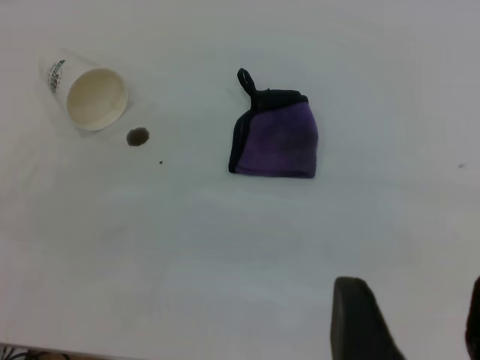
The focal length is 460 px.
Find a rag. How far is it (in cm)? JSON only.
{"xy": [278, 138], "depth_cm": 56.9}
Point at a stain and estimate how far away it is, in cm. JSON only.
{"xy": [137, 136], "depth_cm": 61.6}
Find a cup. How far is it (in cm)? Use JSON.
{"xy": [89, 93], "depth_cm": 63.3}
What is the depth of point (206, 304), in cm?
48.5
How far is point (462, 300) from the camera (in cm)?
46.3
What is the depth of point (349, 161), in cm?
56.3
